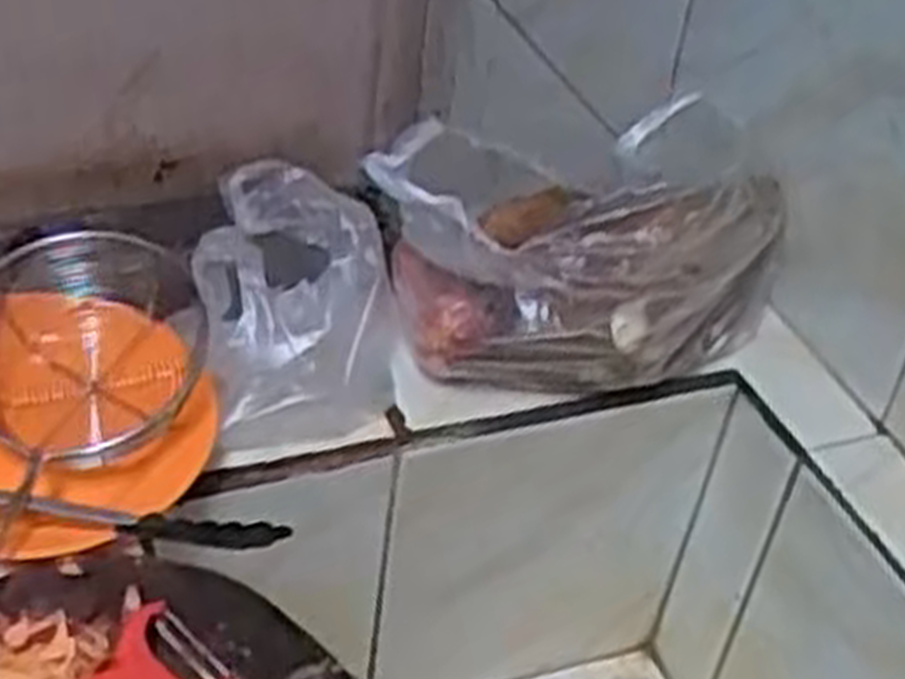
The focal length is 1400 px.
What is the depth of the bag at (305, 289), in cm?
82.7
